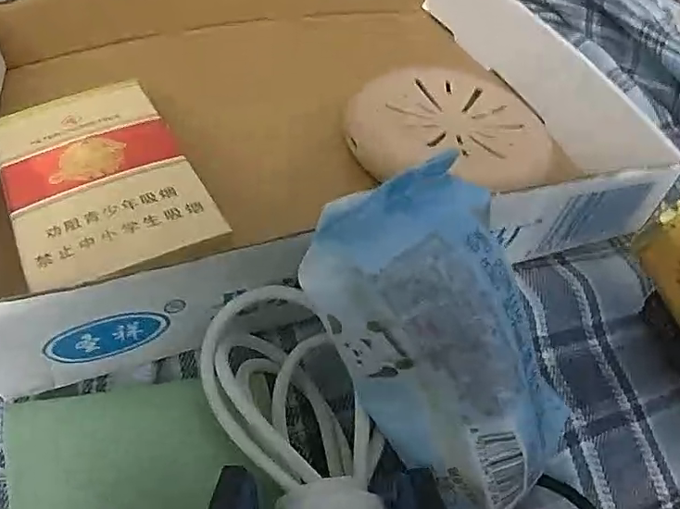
Horizontal move in the image needed to bring the box located at x=252, y=50 to the blue tissue packet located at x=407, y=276: right.
For the blue tissue packet versus the box located at x=252, y=50 in the camera frame, the vertical direction is down.
the blue tissue packet is the destination; in depth from the camera, the box located at x=252, y=50 goes closer
